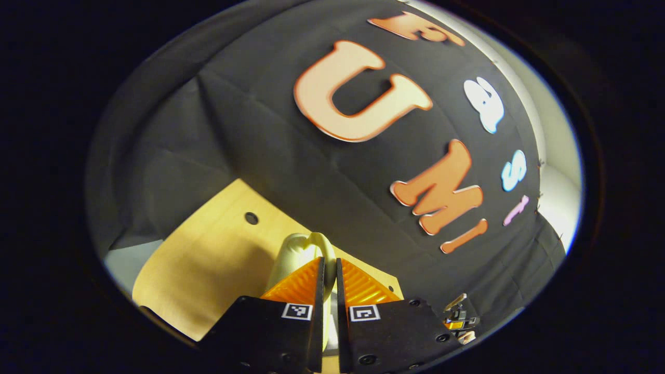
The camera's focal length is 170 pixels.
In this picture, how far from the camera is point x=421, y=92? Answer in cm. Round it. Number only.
30
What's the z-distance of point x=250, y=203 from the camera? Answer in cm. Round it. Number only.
60
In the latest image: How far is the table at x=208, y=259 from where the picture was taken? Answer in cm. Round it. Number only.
31
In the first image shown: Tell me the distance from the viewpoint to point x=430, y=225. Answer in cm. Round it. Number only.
57
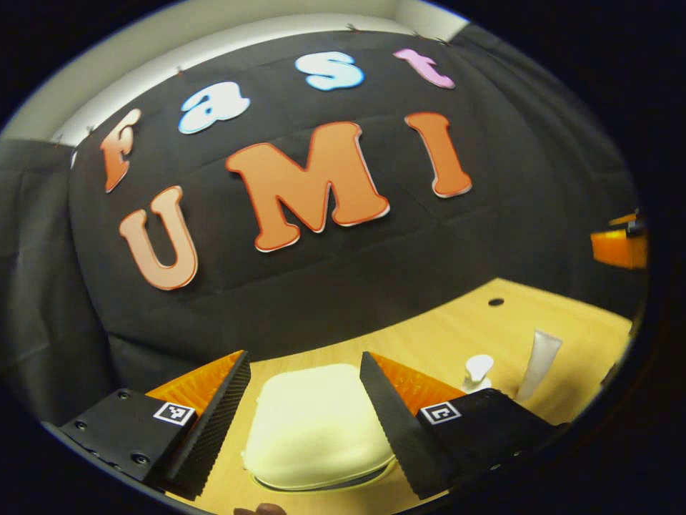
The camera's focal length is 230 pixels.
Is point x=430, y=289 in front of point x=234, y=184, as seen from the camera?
no
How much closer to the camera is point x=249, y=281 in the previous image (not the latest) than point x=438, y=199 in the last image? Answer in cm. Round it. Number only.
22
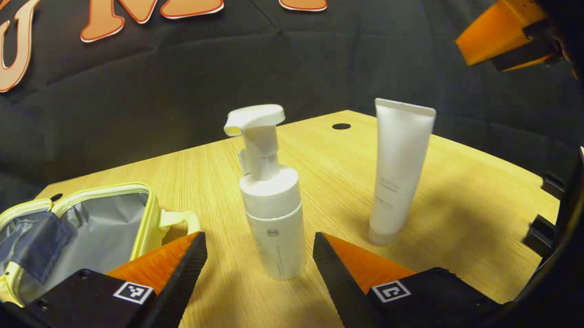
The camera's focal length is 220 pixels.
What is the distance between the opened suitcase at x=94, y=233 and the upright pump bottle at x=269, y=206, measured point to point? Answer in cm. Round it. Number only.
35
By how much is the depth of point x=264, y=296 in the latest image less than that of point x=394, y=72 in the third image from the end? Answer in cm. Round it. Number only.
10
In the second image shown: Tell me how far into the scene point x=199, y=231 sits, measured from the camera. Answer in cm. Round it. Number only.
52
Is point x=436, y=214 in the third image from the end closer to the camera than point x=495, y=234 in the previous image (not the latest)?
yes
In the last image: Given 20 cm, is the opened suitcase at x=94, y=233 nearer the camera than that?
no
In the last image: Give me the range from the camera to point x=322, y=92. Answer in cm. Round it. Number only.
67
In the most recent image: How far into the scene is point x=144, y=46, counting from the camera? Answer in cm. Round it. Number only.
36
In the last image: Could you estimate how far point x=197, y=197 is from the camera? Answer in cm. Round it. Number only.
35
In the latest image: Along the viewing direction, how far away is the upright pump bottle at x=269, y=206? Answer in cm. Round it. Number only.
14
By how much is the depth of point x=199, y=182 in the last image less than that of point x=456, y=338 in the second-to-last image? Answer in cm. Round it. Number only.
10
